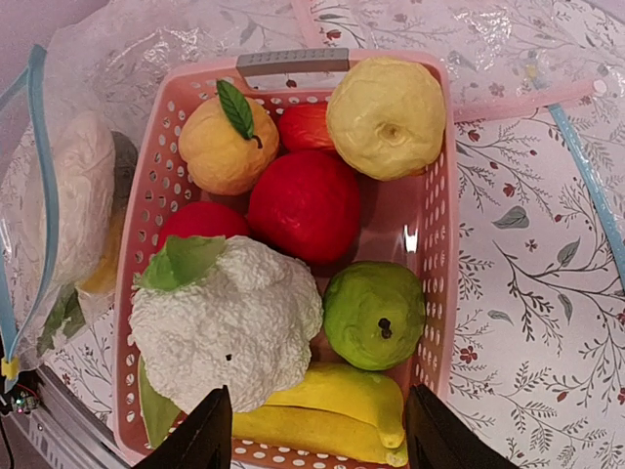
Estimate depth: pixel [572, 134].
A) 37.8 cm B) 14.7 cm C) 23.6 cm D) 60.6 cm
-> C)
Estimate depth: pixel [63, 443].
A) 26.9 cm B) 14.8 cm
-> A)
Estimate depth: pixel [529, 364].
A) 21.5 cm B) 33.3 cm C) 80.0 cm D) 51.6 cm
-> A)
